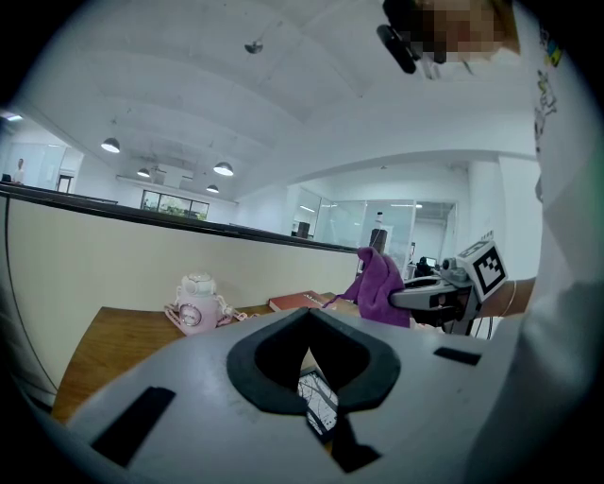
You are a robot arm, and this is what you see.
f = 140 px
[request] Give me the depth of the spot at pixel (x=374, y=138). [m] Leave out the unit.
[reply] 1.55
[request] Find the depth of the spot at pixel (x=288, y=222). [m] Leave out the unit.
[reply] 3.37
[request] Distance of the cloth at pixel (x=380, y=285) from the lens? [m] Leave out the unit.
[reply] 0.21
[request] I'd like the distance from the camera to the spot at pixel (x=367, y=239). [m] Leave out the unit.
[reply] 3.46
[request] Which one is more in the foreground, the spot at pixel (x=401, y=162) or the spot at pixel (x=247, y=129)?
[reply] spot at pixel (x=401, y=162)
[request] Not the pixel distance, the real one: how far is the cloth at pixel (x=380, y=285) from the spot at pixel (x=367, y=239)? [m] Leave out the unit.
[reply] 3.58
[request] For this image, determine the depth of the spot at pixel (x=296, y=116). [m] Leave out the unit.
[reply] 2.64
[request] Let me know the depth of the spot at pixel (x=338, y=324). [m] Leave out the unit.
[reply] 0.08
